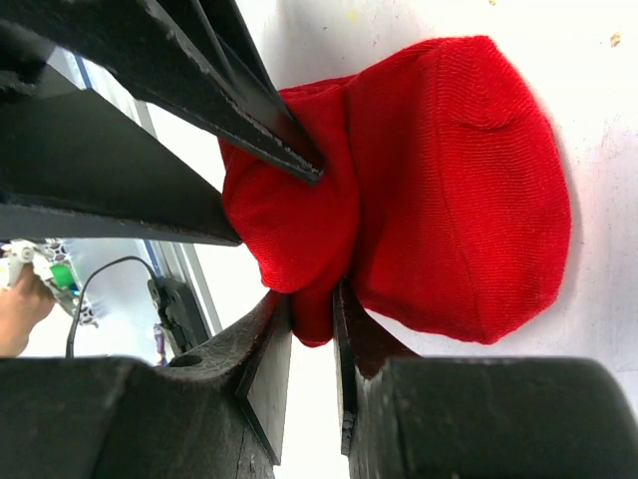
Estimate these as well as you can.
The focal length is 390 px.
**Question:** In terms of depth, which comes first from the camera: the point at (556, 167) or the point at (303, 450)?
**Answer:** the point at (556, 167)

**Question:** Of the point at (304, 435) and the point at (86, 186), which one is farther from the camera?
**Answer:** the point at (304, 435)

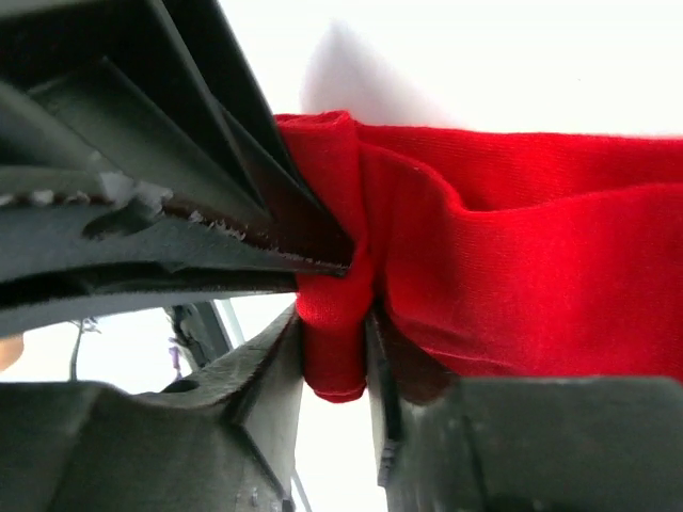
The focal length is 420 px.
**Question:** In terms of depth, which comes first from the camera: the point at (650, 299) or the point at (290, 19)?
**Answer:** the point at (650, 299)

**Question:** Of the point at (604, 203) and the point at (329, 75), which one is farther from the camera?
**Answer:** the point at (329, 75)

